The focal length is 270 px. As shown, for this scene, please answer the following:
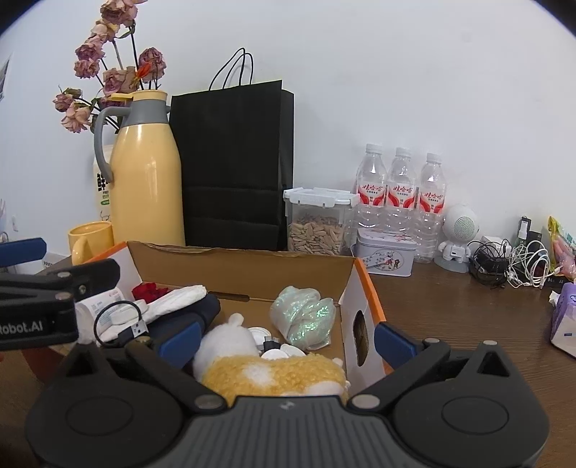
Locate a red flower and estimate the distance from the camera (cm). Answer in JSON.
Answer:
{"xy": [146, 290], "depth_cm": 27.8}

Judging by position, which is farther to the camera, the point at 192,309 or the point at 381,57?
the point at 381,57

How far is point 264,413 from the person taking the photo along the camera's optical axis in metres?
0.053

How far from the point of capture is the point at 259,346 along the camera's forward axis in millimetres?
213

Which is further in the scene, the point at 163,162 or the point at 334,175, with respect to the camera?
the point at 334,175

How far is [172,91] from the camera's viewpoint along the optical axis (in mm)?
533

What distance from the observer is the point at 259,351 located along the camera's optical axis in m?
0.203

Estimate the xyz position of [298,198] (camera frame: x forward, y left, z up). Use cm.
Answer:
(43.2, -1.6, 10.1)

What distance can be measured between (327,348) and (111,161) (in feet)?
1.405

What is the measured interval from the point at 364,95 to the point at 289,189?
0.260 meters

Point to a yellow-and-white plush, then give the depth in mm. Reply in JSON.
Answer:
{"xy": [270, 371], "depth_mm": 157}

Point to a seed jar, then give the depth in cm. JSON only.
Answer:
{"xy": [317, 223], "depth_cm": 44.2}

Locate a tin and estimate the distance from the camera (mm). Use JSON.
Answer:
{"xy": [385, 256], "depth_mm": 434}

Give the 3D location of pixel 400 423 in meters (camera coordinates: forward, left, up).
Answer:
(0.047, -0.024, -0.035)

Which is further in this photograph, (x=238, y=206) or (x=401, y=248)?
(x=238, y=206)

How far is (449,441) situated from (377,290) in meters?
0.371

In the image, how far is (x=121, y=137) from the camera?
1.130ft

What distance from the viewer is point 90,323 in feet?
0.615

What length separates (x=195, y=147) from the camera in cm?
47.5

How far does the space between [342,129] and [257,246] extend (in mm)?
298

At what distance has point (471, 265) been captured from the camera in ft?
1.585
